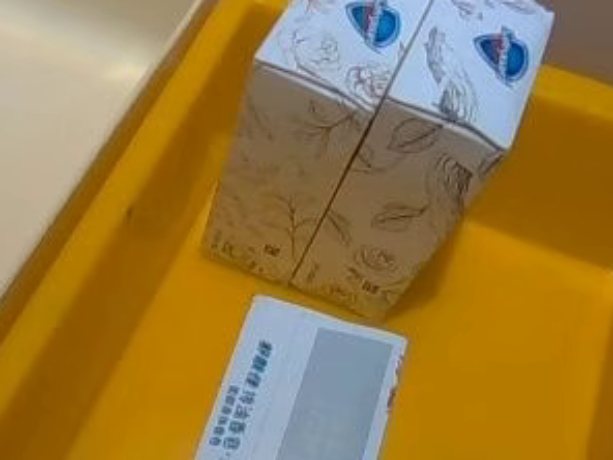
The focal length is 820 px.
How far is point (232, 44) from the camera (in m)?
0.268
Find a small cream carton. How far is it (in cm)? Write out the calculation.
Position in the image: (440, 135)
Edges: (373, 122), (486, 179)
Span in the image = √((486 − 373)² + (179 − 122)²) = 127 px
True span ≈ 3.3 cm
Depth = focal length × true span ÷ span in the image = 820 × 3.3 ÷ 127 = 21.3 cm
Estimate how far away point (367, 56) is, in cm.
21.7
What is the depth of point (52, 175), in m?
0.321
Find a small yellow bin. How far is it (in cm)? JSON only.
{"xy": [568, 326], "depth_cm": 29.7}
